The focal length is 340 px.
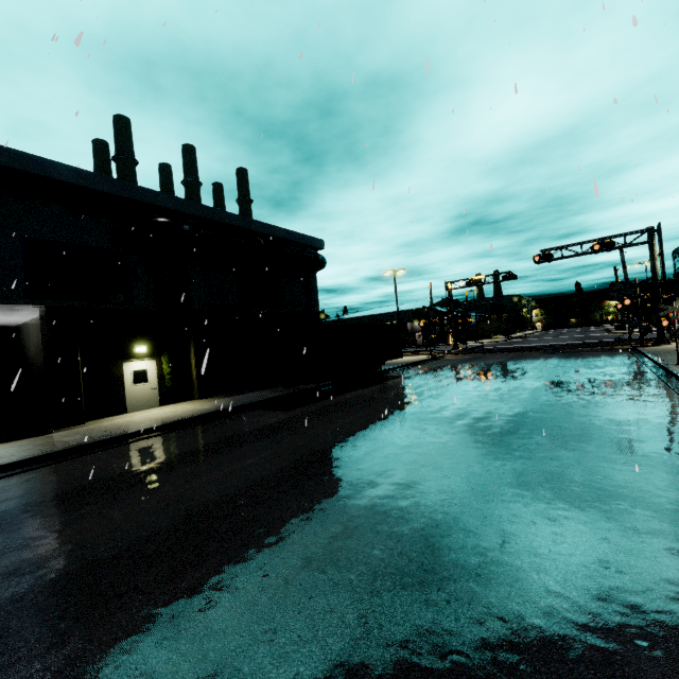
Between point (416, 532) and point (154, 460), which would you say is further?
point (154, 460)

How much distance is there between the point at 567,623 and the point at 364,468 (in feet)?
14.5

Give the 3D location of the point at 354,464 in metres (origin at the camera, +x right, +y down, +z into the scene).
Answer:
(0.34, 2.76, 7.52)

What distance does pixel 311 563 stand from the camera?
425cm

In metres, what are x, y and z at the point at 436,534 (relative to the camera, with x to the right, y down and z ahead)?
(1.32, 2.66, 4.63)

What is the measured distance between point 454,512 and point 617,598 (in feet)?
6.80

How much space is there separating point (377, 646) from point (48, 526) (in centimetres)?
612

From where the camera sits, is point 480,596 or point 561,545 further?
point 561,545

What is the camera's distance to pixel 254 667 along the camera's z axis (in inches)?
115

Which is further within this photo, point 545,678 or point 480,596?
point 480,596

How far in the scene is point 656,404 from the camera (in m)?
10.1

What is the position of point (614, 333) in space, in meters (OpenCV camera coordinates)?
(41.33, -0.88, 50.97)

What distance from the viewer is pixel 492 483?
19.6 feet

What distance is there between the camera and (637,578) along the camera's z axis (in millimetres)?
3531

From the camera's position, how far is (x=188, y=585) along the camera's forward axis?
13.3ft

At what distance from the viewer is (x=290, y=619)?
3422mm

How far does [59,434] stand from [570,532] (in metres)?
15.6

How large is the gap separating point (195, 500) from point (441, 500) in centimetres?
449

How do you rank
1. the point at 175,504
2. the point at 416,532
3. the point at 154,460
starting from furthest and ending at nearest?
the point at 154,460
the point at 175,504
the point at 416,532

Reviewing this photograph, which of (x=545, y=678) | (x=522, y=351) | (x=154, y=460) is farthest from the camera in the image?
(x=522, y=351)

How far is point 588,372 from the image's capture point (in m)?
17.1

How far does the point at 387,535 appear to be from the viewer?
15.5ft

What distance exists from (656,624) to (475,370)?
20.2 m
